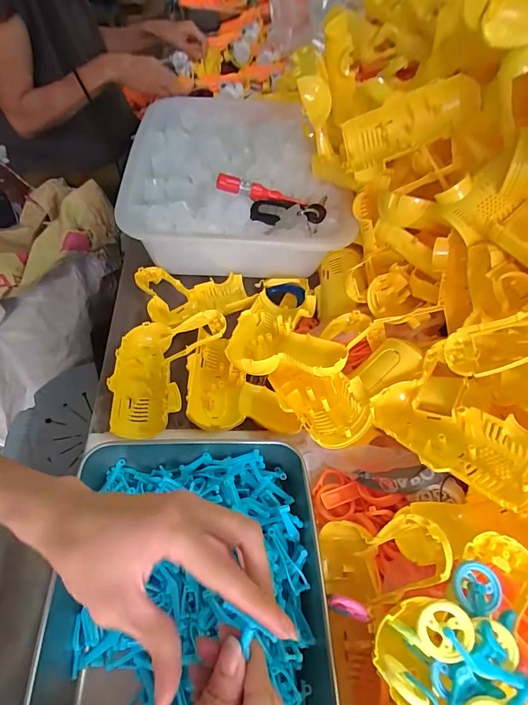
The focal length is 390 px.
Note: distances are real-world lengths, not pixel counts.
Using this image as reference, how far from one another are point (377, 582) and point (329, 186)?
0.45 m

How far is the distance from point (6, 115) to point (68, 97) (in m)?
0.13

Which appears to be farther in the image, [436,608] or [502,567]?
[502,567]

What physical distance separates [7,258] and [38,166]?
31.7 cm

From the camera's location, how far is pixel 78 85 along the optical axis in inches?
26.08

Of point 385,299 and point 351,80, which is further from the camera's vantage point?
point 351,80

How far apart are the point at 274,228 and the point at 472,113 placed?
0.22 metres

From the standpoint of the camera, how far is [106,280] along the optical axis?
0.81 meters

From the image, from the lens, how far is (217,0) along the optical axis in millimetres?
1167

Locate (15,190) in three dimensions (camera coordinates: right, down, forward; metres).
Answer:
(-0.606, -0.391, 0.933)

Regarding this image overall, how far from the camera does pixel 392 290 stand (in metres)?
0.47

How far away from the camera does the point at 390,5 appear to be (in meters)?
0.86

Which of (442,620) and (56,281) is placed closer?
(442,620)

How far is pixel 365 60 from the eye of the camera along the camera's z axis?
0.79 m

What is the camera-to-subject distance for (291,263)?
0.51 m

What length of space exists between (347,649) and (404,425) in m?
0.19

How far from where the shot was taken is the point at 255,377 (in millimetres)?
438

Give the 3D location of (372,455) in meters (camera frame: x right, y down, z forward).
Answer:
(0.096, 0.094, 0.357)

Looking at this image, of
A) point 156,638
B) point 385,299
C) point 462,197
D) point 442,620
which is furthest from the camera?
point 385,299

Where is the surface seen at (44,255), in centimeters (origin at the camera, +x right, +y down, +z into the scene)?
(-37.7, -16.5, 65.7)

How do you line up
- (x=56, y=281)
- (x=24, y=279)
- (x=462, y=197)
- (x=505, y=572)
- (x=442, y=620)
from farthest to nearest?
(x=56, y=281), (x=24, y=279), (x=462, y=197), (x=505, y=572), (x=442, y=620)

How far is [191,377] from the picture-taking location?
1.362 ft

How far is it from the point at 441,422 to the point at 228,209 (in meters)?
0.34
